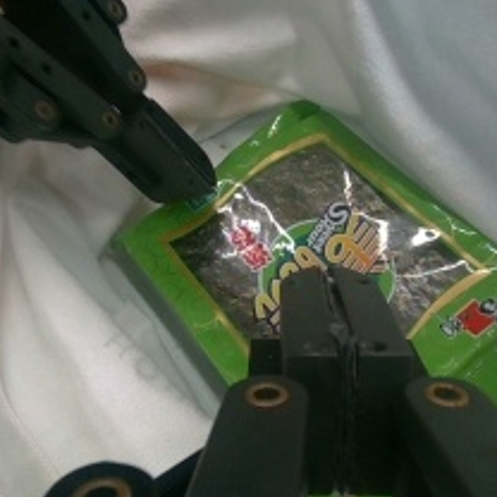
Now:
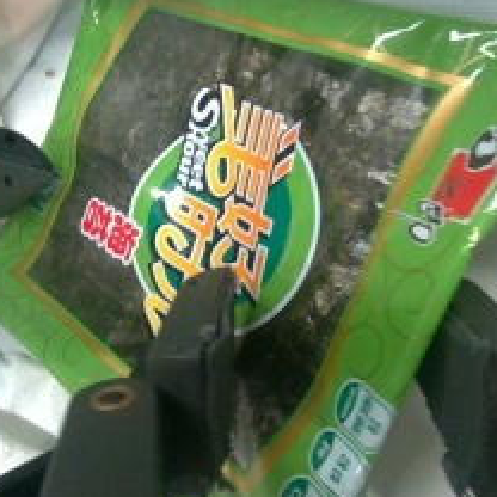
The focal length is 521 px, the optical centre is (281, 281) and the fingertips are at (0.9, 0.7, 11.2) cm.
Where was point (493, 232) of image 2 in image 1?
[486, 347]
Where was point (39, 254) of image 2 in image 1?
[184, 235]
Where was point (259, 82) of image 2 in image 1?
[377, 216]
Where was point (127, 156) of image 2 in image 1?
[276, 212]
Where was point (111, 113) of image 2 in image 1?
[271, 182]
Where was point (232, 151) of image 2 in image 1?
[348, 243]
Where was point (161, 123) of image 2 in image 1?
[304, 205]
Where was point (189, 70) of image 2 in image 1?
[333, 187]
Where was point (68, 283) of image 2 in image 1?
[201, 262]
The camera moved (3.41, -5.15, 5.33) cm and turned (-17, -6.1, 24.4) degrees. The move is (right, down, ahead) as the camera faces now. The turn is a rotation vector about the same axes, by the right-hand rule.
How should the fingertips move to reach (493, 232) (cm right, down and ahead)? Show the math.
In image 1: (486, 347)
Lens distortion: small
Without the rotation = (486, 347) rotated by (17, 6.1, -24.4) degrees = (536, 83)
Parallax in y = 83 - 232 = -149 px
Pixels from centre = 83 - 281 = -198 px
Depth = (focal length * move down - pixels from centre * move ahead) / parallax = (521 * (-5.15) - (-198) * 5.33) / (-149) = (-2683.15 - (-1055.34)) / (-149) = -1627.81 / (-149) = 10.9 cm
Right of the camera = (x - centre x) * depth / focal length = (493 - 281) * 10.9 / 521 = 4.4 cm
Down from the camera = (y - centre y) * depth / focal length = (232 - 281) * 10.9 / 521 = -1.0 cm
From the fingertips = (right, down, depth) - fingertips = (4.4, -1.0, 10.9) - (0.9, 0.7, 11.2) = (3.5, -1.7, -0.3) cm
Would closing now pinch that exact spot? maybe
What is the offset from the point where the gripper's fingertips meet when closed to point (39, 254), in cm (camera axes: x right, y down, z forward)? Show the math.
In image 1: (184, 235)
Lens distortion: small
Without the rotation = (184, 235) rotated by (17, 6.1, -24.4) degrees = (191, 113)
Parallax in x = 191 - 39 = 152 px
Pixels from centre = 191 - 281 = -90 px
Depth = (focal length * move right - pixels from centre * move ahead) / parallax = (521 * 3.41 - (-90) * 5.33) / 152 = (1776.61 - (-479.7)) / 152 = 2256.31 / 152 = 14.8 cm
Right of the camera = (x - centre x) * depth / focal length = (39 - 281) * 14.8 / 521 = -6.9 cm
Down from the camera = (y - centre y) * depth / focal length = (254 - 281) * 14.8 / 521 = -0.8 cm
From the fingertips = (right, down, depth) - fingertips = (-6.9, -0.8, 14.8) - (0.9, 0.7, 11.2) = (-7.8, -1.5, 3.6) cm
Would closing now pinch that exact spot? no
